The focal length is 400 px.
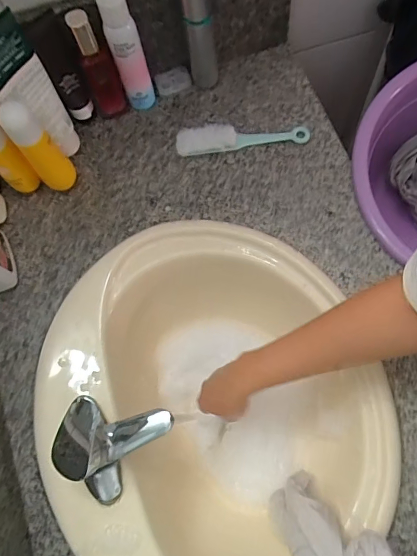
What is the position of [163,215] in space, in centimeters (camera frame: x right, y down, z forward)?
(-6.7, -9.3, 63.2)

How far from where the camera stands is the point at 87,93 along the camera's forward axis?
670mm

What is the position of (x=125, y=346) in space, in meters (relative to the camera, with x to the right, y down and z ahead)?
(-0.135, 0.114, 0.667)

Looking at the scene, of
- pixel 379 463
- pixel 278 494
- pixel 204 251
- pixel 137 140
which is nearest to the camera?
pixel 379 463

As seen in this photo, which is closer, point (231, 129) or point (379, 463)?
point (379, 463)

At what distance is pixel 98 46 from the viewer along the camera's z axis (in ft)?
1.963

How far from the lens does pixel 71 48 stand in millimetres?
596

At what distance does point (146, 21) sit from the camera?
0.623 metres

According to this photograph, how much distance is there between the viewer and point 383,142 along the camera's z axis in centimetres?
74.2

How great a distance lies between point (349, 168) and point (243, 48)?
0.917 feet

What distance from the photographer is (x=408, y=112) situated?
27.77 inches

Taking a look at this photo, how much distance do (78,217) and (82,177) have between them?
0.070m

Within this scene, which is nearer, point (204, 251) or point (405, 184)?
point (204, 251)

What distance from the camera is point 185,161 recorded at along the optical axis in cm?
67.0

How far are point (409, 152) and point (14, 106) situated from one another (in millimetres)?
605

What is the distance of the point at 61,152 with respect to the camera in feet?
2.069

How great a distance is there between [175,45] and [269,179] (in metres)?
0.246

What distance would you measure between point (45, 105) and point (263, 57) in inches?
14.49

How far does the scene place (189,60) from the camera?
0.674 m

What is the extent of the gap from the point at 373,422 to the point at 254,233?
306 mm

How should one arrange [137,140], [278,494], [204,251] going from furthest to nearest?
[137,140] > [204,251] > [278,494]

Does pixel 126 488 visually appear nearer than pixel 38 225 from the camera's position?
Yes

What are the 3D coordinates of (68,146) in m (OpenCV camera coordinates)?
(-0.212, -0.200, 0.661)
